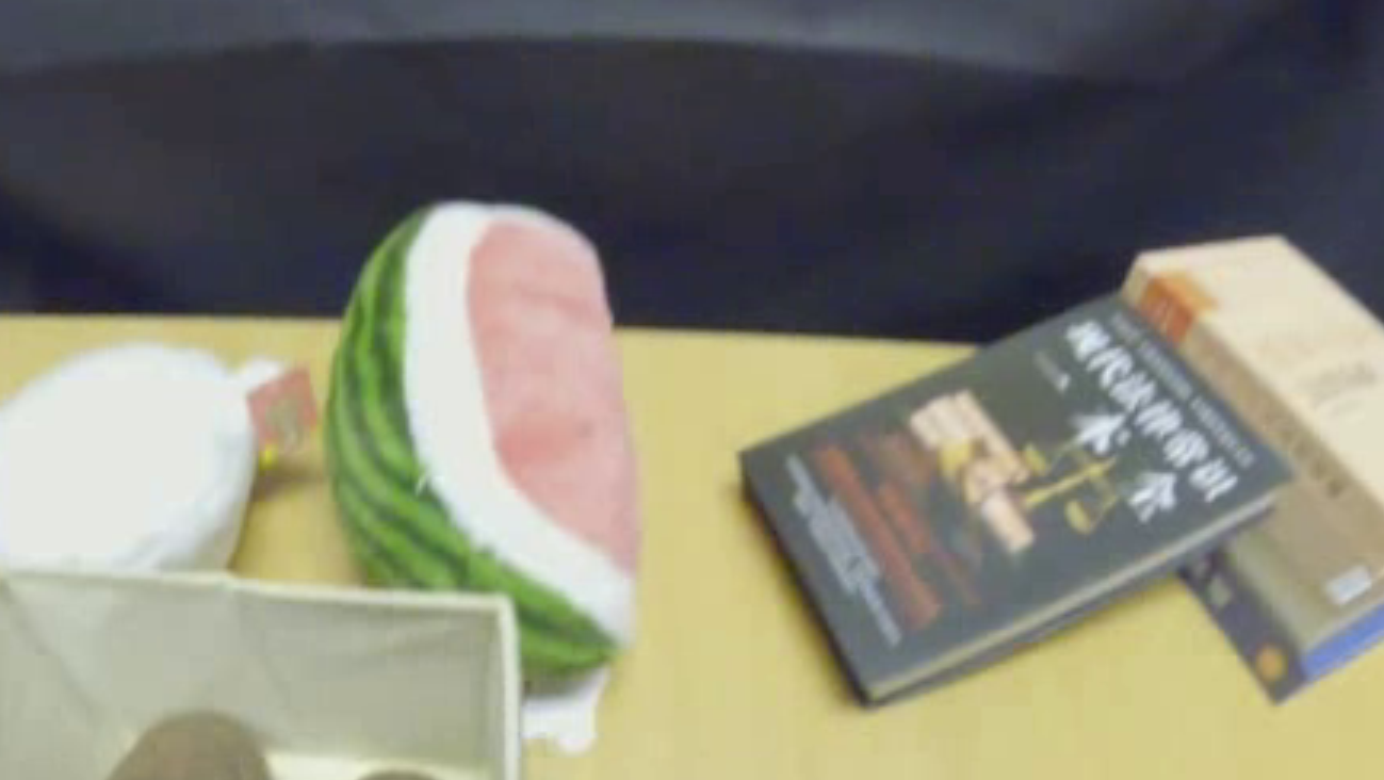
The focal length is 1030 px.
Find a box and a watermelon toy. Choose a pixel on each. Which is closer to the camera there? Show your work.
Box: at (372, 676), depth ≈ 34.6 cm
Watermelon toy: at (471, 404), depth ≈ 44.0 cm
Depths: 34.6 < 44.0
Answer: box
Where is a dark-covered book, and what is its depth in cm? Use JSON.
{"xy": [1040, 477], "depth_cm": 48.7}
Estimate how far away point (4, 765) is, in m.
0.302
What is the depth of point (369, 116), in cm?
67.4
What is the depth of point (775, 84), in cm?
66.7
